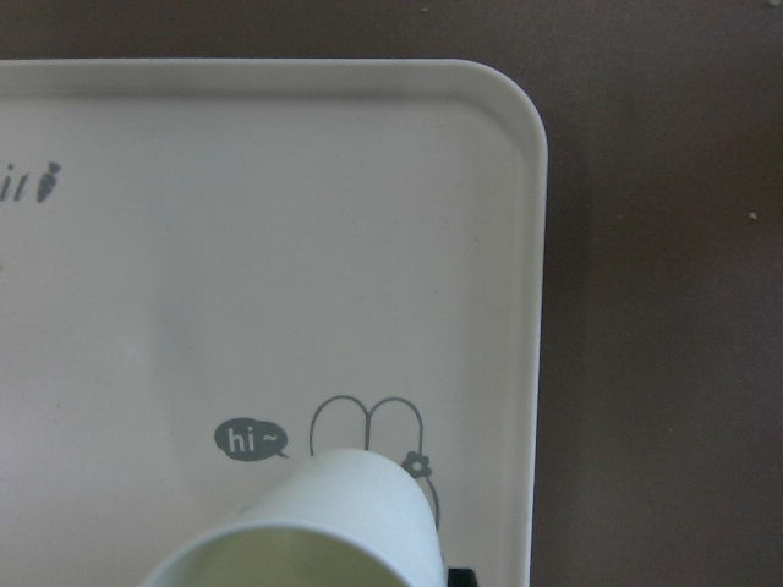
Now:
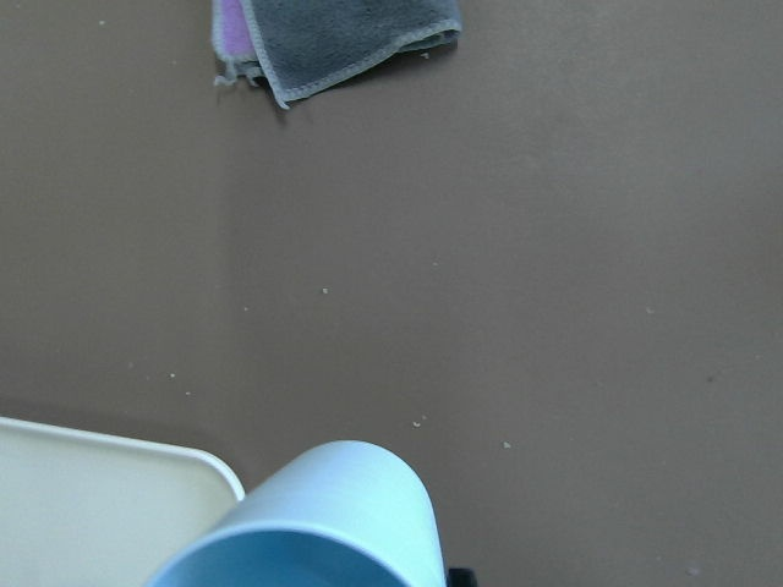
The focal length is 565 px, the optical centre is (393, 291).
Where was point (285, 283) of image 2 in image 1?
out of view
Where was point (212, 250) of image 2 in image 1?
out of view
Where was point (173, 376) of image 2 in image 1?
out of view
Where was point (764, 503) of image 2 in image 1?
out of view
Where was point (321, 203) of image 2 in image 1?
out of view
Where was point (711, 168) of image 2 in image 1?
out of view
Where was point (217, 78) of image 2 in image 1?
out of view
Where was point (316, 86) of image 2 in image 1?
out of view
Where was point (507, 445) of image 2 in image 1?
out of view
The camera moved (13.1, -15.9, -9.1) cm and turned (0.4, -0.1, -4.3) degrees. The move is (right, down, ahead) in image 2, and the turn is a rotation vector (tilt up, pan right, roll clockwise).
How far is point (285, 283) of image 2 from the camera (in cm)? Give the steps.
Same point in image 1: out of view, so can't triangulate
Estimated depth ≈ 30.4 cm
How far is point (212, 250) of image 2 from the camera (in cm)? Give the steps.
Same point in image 1: out of view, so can't triangulate
Estimated depth ≈ 30.9 cm
